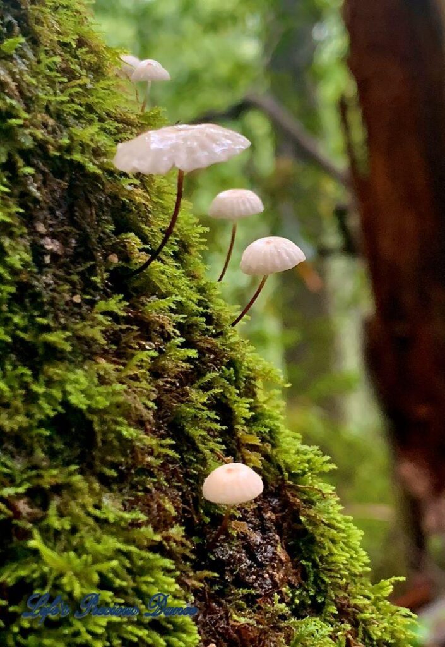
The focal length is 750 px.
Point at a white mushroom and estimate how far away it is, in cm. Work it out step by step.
Position in the image: (179, 157)
Opposite edges: (129, 275), (221, 126)
Size in pixels = √((221 − 129)² + (275 − 126)²) = 175 px
Real size ≈ 2.1 cm
Distance = focal length × real size ÷ size in pixels = 750 × 2.1 ÷ 175 = 9.0 cm
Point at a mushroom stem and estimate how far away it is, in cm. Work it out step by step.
Position in the image: (166, 231)
Opposite edges: (130, 277), (182, 171)
Size in pixels = √((182 − 130)² + (277 − 171)²) = 118 px
Real size ≈ 1.5 cm
Distance = focal length × real size ÷ size in pixels = 750 × 1.5 ÷ 118 = 9.5 cm
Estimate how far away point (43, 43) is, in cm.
9.9
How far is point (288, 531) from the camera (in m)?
0.10
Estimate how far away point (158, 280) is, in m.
0.10
